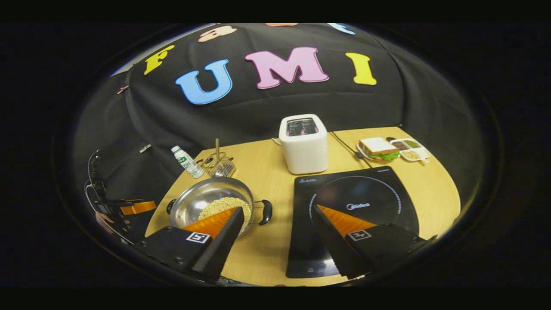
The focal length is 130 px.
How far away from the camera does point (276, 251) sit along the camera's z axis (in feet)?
0.70

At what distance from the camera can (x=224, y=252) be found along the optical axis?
71mm

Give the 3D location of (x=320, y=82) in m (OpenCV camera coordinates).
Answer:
(0.201, -0.426, 0.442)

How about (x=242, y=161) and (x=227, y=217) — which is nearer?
(x=227, y=217)

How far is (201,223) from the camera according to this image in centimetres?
9.3

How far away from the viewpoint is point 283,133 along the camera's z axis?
1.094 ft

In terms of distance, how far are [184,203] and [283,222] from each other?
32.0 centimetres

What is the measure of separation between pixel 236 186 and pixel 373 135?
0.62 meters

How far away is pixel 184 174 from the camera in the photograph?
0.64 meters

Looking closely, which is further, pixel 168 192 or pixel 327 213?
pixel 168 192

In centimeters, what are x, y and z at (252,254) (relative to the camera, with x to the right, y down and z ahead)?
(-5.3, 22.5, 21.7)

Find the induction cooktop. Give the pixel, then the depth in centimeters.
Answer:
(353,211), 20.9 centimeters

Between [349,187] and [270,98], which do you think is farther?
[270,98]

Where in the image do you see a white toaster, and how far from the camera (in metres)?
(303, 143), 0.307 metres

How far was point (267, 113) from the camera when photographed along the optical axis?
0.58m

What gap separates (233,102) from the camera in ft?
1.77

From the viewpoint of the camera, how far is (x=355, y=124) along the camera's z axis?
0.57 metres

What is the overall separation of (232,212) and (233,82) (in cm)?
62.0

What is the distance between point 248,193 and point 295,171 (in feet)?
0.51
